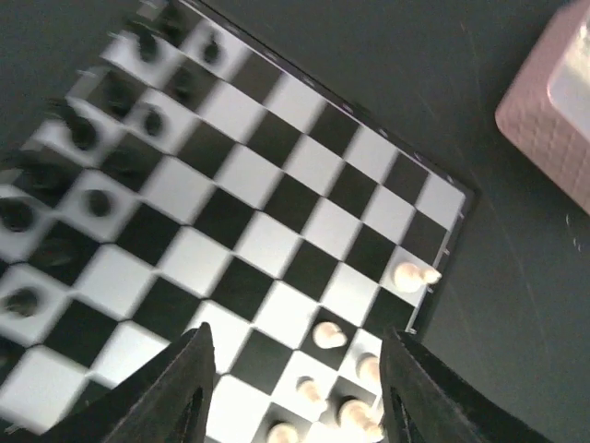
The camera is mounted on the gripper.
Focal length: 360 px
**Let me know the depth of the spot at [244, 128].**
232 millimeters

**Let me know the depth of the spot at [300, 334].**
221 millimeters

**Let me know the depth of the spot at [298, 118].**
243 millimeters

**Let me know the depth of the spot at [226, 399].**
205 millimeters

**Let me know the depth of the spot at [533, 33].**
338 millimeters

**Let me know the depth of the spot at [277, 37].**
265 millimeters

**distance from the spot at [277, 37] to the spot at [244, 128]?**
85 millimeters

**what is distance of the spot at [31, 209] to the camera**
193 millimeters

